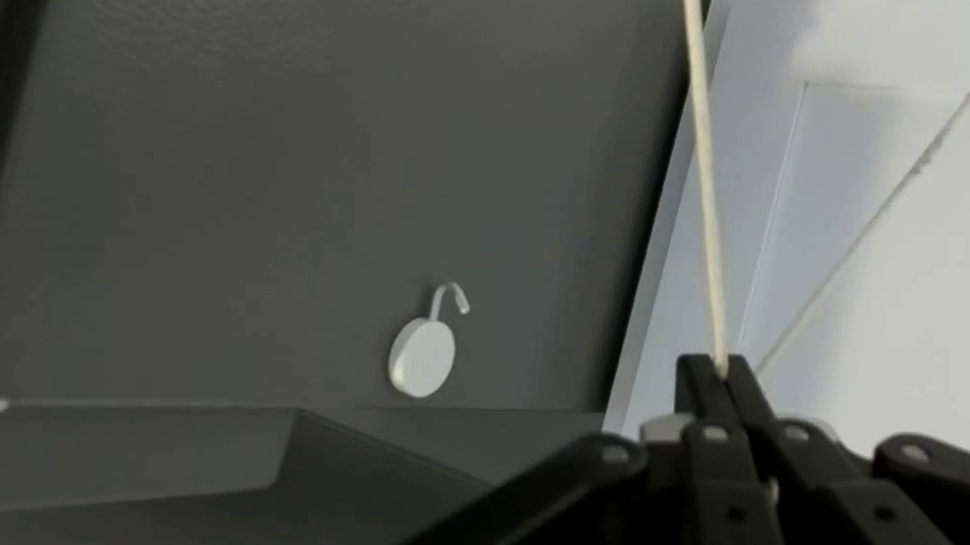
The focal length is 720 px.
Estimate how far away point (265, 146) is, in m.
0.224
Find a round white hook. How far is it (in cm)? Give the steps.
Pixel: (421, 357)
Opposite edges: (408, 396), (447, 282)
Size in pixels = √((447 - 408)² + (396 - 282)²) = 120 px
Physical size ≈ 5.1 cm
Depth = focal length × physical size / size in pixels = 720 × 5.1 / 120 = 30.6 cm
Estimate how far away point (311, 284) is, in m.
0.252
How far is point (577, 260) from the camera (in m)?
0.409
